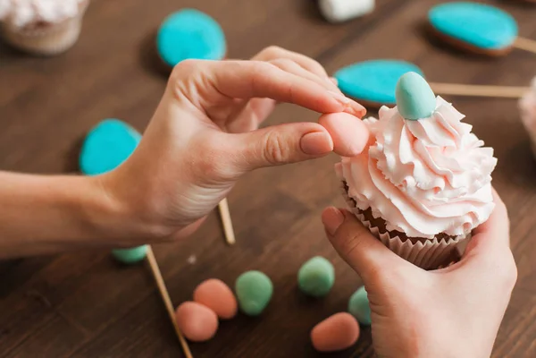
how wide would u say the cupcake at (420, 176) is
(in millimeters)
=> 67 millimetres
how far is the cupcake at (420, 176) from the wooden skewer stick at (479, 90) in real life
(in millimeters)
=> 167 millimetres
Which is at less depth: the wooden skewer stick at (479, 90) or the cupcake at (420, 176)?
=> Pretty sure it's the cupcake.
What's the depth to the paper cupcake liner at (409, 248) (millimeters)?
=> Around 402 millimetres.
